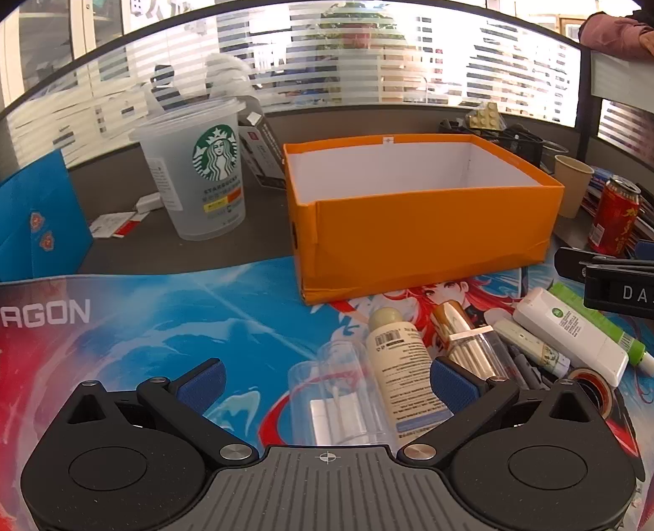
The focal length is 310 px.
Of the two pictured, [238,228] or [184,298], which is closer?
[184,298]

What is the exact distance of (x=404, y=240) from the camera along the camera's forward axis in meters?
0.261

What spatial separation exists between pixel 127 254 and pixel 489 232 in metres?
0.476

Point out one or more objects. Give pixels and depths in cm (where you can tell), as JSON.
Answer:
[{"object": "cup", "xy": [202, 171], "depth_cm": 35.4}, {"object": "gold tube", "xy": [451, 317], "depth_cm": 22.9}, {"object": "red can", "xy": [614, 216]}, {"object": "orange box", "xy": [420, 234], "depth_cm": 26.0}, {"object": "green tube", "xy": [597, 322], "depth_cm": 22.2}, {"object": "tape roll", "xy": [591, 387]}]

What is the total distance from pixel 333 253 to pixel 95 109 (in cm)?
56.6

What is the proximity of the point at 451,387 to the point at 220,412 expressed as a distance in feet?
0.568

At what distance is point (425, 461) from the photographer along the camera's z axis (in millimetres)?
55

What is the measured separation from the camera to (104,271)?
37.6 cm

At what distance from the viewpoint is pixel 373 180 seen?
43.5cm

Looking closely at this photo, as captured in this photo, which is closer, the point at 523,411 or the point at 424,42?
the point at 523,411

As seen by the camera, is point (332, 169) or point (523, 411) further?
point (332, 169)

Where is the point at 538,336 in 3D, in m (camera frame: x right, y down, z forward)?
(0.190, 0.061, 0.231)

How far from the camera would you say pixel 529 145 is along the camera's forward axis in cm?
44.3

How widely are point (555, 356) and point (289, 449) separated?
252 mm

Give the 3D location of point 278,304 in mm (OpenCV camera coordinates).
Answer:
(-46, 37, 297)

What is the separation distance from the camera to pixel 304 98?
48.6cm

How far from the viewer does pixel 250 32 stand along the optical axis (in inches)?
15.86

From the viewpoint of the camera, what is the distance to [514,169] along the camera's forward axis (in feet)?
1.135
